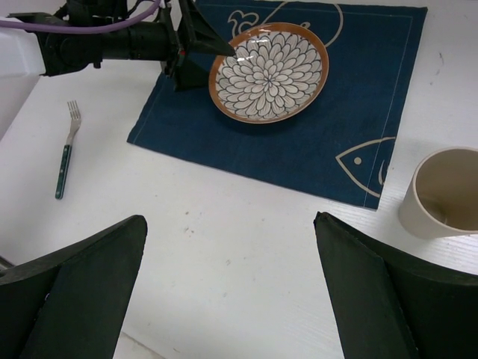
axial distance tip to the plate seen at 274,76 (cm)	40
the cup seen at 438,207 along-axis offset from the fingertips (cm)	14
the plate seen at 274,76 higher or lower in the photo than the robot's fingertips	higher
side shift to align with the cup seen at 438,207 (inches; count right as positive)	11
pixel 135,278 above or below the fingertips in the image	below
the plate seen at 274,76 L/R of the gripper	right
